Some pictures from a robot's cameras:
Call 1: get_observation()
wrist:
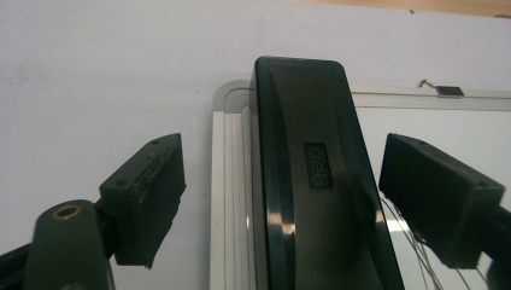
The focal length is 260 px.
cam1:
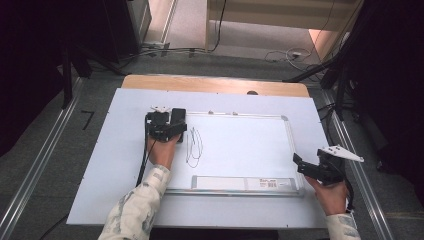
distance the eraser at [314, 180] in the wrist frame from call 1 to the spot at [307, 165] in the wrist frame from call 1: 0.7 centimetres.
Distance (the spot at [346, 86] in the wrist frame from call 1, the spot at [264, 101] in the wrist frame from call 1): 4.6 centimetres.
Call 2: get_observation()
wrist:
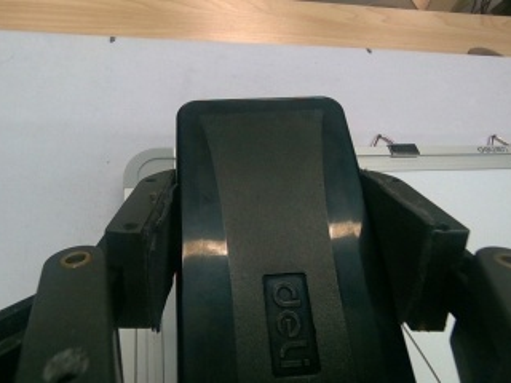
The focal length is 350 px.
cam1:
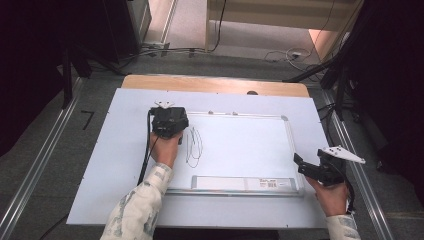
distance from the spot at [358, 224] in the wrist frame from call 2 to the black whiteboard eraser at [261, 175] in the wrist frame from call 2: 2.5 centimetres.
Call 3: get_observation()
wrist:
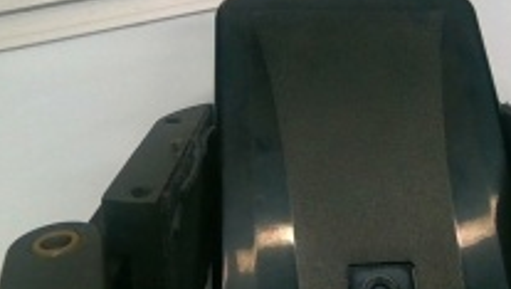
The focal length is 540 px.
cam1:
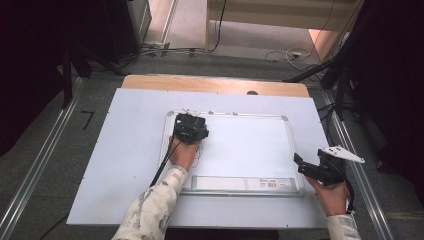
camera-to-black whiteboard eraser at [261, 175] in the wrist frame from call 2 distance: 8.2 centimetres.
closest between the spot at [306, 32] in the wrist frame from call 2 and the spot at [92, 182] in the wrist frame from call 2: The spot at [92, 182] in the wrist frame from call 2.
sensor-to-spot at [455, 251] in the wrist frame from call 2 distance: 6.6 centimetres.
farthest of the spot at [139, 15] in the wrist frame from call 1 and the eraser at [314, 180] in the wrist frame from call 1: The spot at [139, 15] in the wrist frame from call 1.
